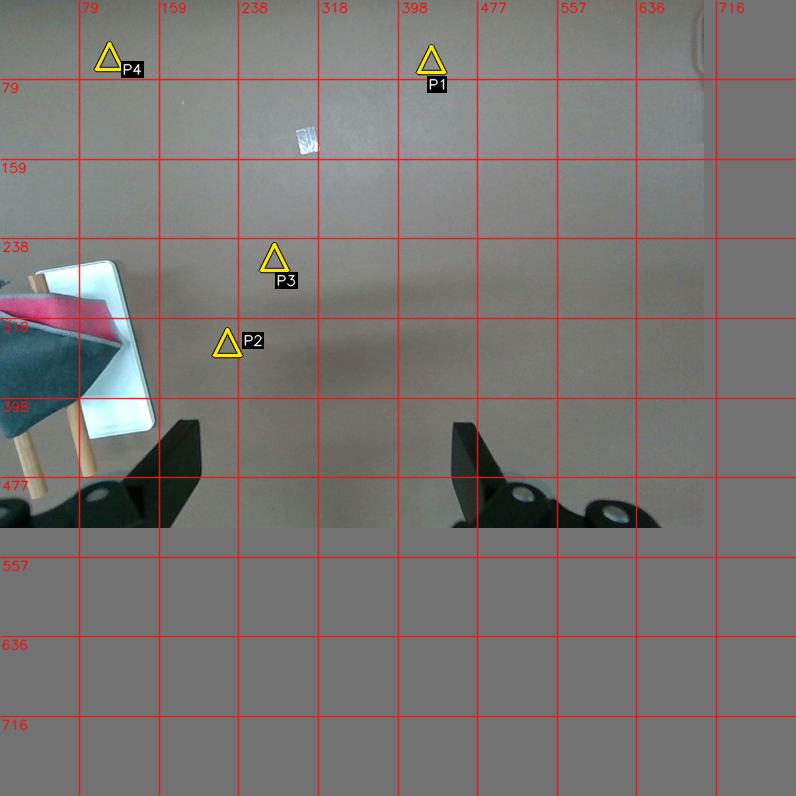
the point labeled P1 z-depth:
51.9 cm.
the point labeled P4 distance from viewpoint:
52.2 cm.
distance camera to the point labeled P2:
57.6 cm.
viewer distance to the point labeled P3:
55.8 cm.
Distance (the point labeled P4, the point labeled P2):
38.9 cm.
